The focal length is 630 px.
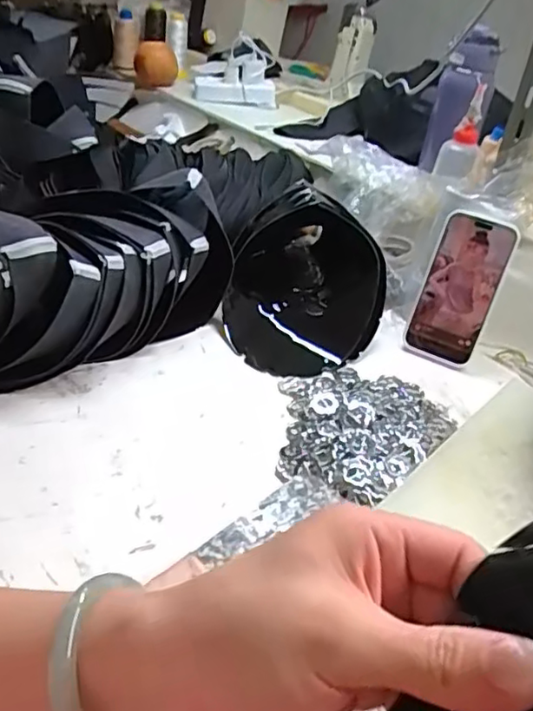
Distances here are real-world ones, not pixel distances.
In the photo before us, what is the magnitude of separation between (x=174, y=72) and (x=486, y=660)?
1278mm

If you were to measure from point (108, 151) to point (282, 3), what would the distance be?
0.937 metres

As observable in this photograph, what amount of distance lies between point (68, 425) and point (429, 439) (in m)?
0.329

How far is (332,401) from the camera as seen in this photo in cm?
62.6

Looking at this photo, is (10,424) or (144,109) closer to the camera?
(10,424)

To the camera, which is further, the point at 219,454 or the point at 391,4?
the point at 391,4

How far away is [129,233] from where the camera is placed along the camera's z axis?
65.2 centimetres

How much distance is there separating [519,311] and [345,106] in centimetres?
57.9

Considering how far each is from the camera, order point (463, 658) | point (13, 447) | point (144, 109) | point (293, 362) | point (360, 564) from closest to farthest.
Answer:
point (463, 658)
point (360, 564)
point (13, 447)
point (293, 362)
point (144, 109)

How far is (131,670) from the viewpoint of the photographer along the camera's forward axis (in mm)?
216

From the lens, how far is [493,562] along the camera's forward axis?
0.214 metres

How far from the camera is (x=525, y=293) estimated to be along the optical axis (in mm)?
805

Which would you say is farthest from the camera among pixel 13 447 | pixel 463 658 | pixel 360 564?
pixel 13 447

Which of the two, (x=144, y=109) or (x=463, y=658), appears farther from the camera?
(x=144, y=109)

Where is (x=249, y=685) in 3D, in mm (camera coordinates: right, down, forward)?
(-5, 99, 196)

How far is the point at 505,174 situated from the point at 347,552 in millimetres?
641

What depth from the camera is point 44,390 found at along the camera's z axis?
1.949 ft

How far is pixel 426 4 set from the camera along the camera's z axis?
4.193 ft

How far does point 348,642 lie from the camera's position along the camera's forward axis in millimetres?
191

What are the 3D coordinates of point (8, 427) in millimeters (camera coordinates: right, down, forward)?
(-228, 63, 558)

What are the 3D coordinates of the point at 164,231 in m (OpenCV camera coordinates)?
(-0.110, -0.134, 0.665)

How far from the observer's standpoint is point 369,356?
0.705 meters

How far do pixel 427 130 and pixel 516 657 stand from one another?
94.4 cm
